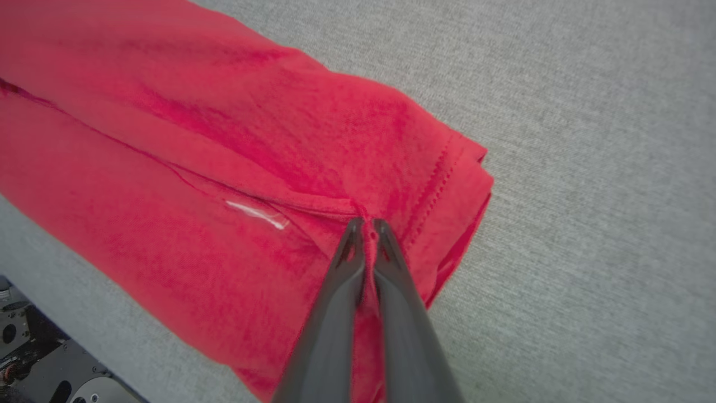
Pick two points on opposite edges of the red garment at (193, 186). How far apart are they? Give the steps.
True span: about 13.4 cm
Endpoints: (125, 290), (286, 47)
Apparent span = sqrt((286 - 125)^2 + (290 - 47)^2) = 291 px
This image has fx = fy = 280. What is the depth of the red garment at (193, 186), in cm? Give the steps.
Distance from the camera = focal length * true span / apparent span = 280 * 13.4 / 291 = 12.9 cm
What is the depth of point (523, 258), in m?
0.111
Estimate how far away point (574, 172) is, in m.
0.115
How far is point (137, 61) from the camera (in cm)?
13.6
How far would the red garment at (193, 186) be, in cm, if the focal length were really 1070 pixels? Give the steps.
Distance from the camera = focal length * true span / apparent span = 1070 * 13.4 / 291 = 49.3 cm
